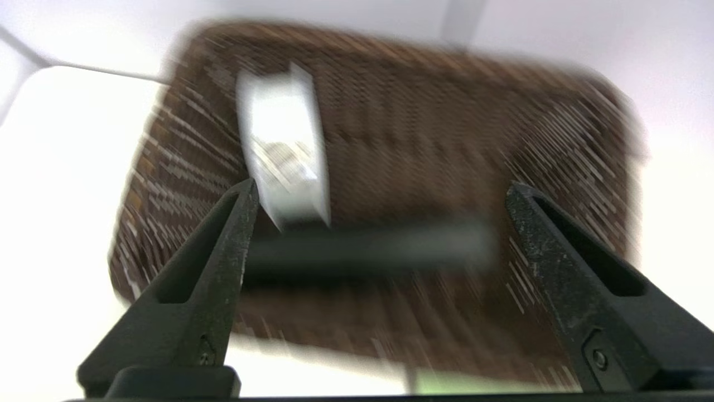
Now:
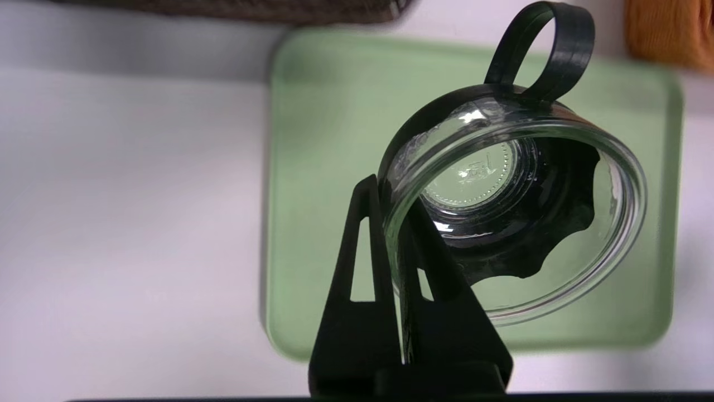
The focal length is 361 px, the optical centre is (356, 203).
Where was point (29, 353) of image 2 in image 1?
out of view
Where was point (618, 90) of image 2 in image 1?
out of view
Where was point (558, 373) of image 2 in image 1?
out of view
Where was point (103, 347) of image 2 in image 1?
out of view
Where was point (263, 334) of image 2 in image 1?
out of view
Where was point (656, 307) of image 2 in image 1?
out of view
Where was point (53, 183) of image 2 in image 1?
out of view
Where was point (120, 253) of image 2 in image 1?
out of view
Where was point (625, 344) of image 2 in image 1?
out of view
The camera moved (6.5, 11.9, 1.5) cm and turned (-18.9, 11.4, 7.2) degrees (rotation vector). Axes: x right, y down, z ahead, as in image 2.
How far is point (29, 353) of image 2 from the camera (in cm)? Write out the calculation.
Same point in image 1: out of view, so can't triangulate
Estimated depth ≈ 27.1 cm
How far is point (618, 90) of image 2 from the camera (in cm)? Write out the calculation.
Same point in image 1: out of view, so can't triangulate
Estimated depth ≈ 34.4 cm
